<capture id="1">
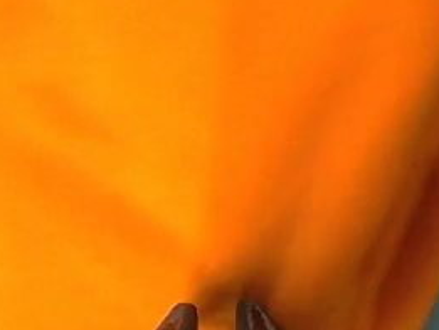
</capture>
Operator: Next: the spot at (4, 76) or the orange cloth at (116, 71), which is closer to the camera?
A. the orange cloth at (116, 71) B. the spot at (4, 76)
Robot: A
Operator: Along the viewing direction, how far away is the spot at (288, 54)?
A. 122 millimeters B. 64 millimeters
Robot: A
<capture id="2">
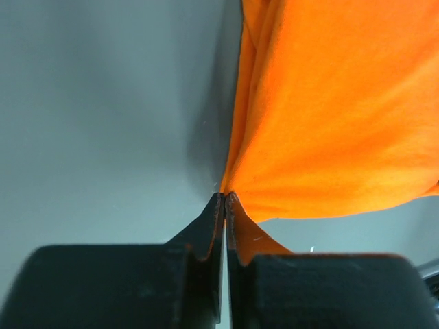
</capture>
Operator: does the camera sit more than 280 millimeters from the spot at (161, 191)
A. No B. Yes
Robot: A
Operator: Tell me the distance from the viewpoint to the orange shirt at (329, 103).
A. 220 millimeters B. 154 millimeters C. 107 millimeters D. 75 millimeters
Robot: B
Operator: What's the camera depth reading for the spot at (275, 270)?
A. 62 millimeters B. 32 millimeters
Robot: B
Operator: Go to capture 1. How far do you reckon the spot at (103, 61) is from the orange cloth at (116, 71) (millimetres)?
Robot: 5 millimeters
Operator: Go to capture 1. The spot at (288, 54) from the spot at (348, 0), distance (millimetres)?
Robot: 15 millimeters
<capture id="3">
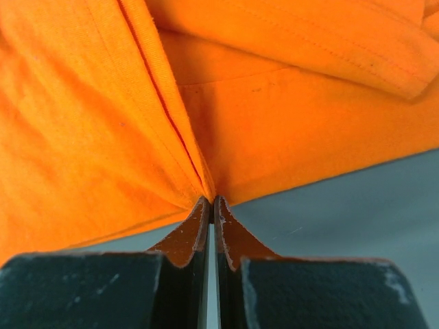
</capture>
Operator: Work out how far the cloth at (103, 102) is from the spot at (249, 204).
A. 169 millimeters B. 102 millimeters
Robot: B
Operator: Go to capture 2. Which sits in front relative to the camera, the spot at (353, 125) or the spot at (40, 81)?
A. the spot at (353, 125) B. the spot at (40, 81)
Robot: B
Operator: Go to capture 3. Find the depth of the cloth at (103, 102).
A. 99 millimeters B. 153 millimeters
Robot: B
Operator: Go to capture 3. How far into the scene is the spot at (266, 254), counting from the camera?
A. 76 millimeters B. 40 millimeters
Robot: A
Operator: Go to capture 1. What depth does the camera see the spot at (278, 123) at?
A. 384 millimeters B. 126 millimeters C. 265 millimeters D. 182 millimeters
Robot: B
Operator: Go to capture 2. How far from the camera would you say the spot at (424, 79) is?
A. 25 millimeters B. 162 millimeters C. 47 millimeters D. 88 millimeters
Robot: B
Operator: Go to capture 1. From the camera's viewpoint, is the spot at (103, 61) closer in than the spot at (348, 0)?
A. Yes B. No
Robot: B
